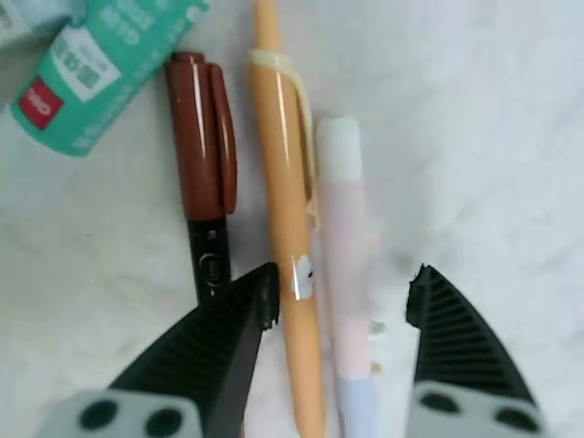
[INFO] the spot at (529, 304) camera distance: 13.6 cm
[INFO] the spot at (356, 342) to the spot at (78, 111) dist: 10.7 cm
[INFO] d(the spot at (529, 304), the spot at (266, 91)): 10.8 cm
[INFO] depth of the spot at (78, 111): 9.5 cm
[INFO] closer to camera (the spot at (440, 401) vs the spot at (356, 342)): The spot at (440, 401)
[INFO] the spot at (213, 377) camera distance: 8.7 cm
